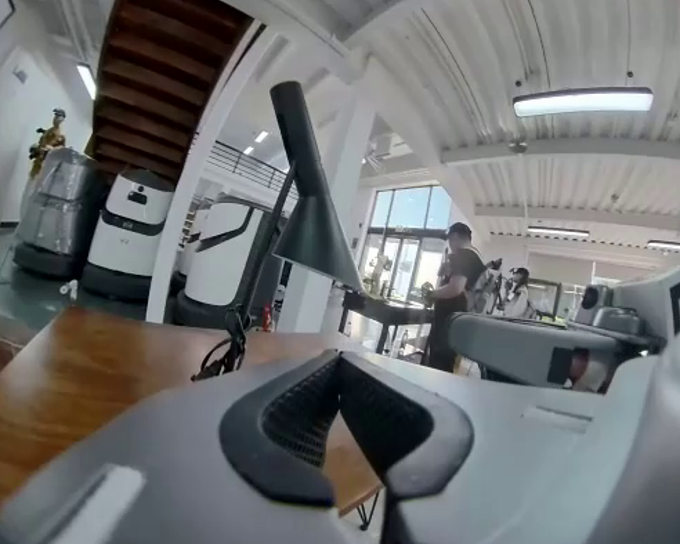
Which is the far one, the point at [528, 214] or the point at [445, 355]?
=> point at [528, 214]
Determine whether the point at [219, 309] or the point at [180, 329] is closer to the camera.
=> point at [180, 329]
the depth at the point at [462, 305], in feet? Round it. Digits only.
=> 4
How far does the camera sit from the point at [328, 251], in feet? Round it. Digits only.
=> 1
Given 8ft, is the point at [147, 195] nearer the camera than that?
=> yes
